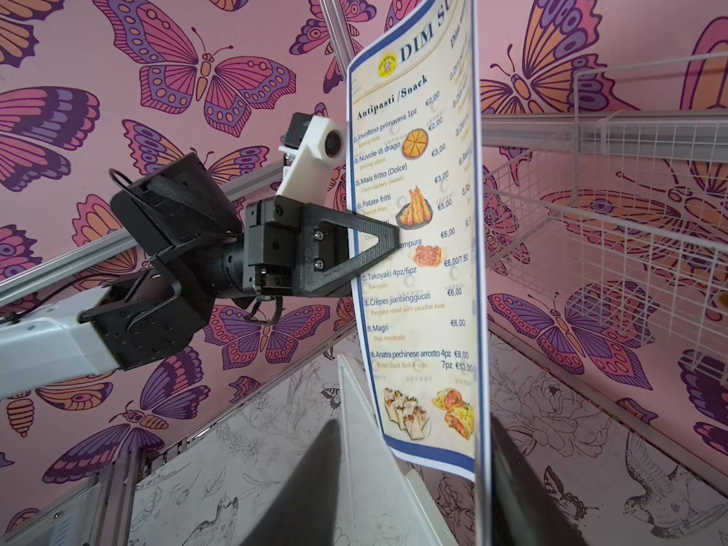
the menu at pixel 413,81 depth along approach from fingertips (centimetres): 20
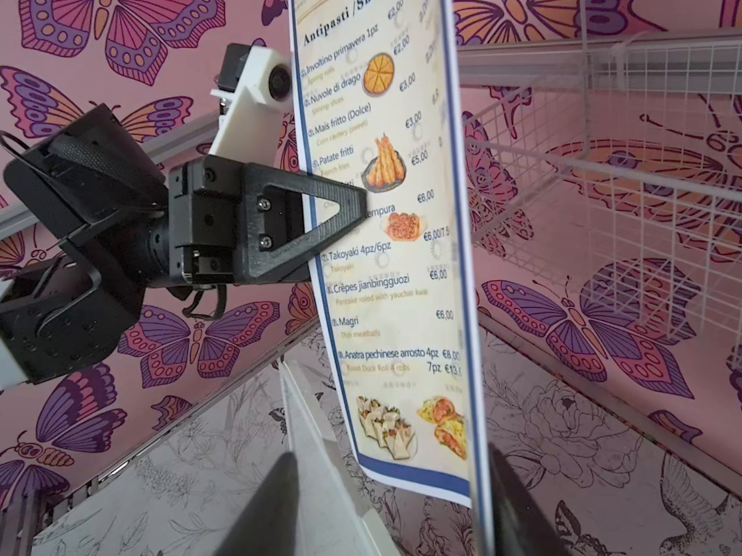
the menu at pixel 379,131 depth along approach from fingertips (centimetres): 16
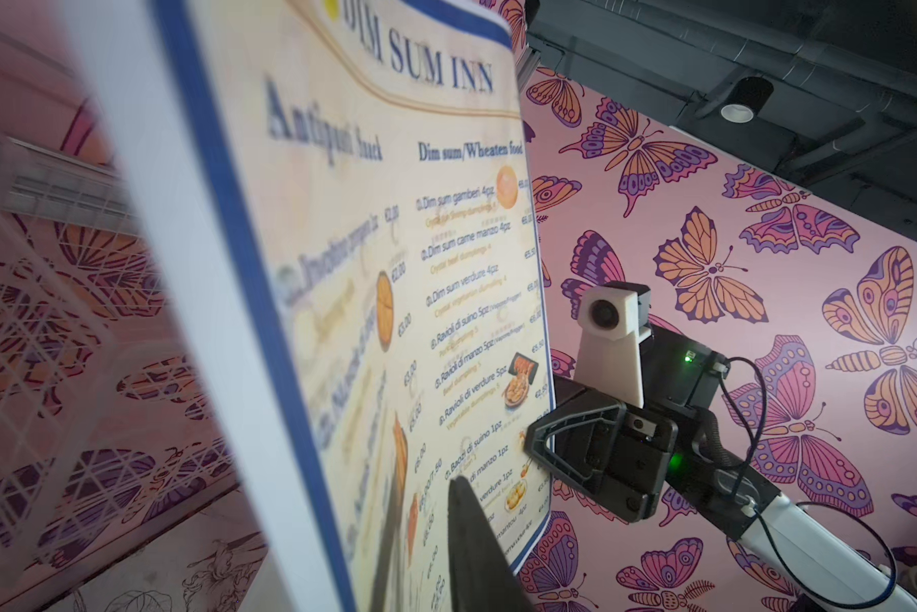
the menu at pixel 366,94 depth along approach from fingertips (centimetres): 4
